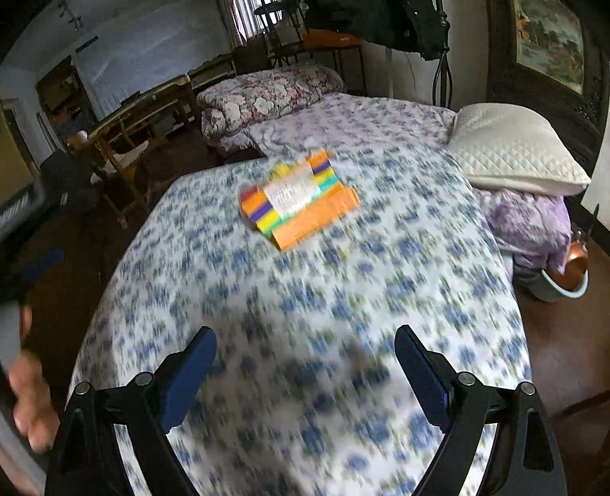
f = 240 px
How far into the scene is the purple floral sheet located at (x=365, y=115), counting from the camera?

0.998m.

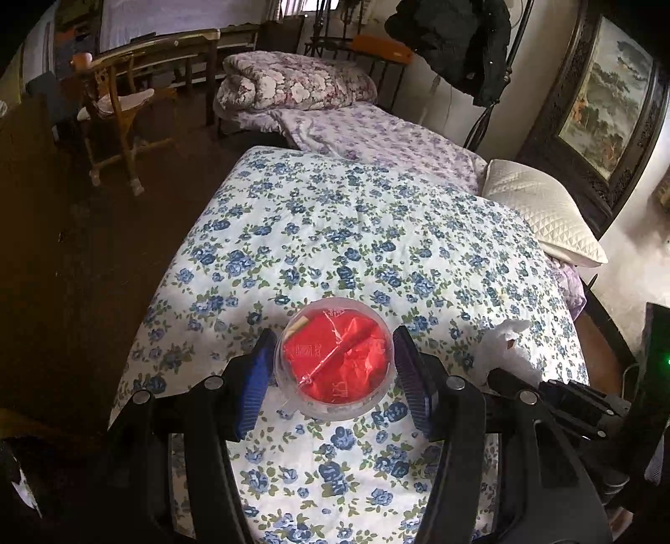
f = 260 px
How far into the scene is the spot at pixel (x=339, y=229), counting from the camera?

0.258m.

